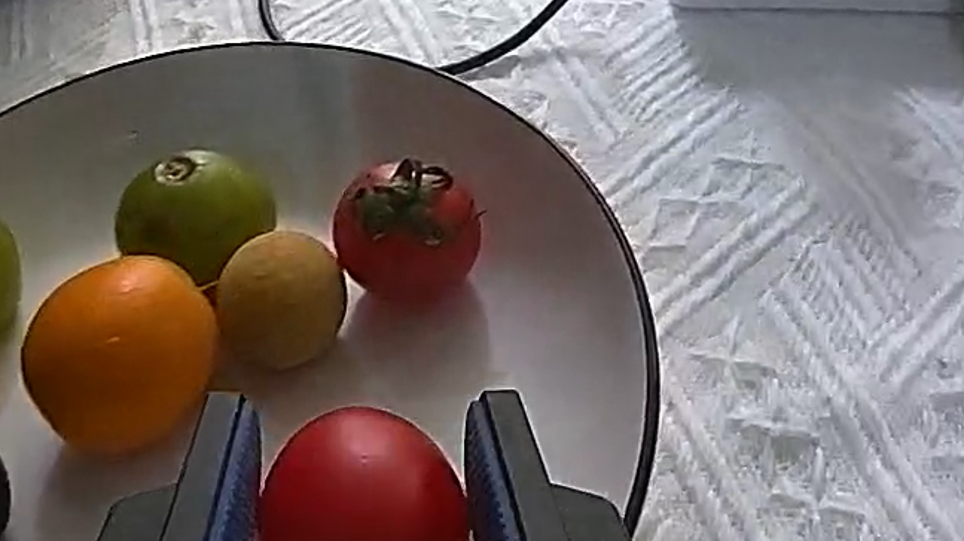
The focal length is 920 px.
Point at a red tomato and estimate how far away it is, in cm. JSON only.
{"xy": [409, 220], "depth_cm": 16.3}
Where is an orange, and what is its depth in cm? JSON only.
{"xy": [119, 348], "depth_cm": 15.0}
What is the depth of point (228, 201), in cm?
17.7
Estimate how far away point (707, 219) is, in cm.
18.7
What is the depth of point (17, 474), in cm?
16.7
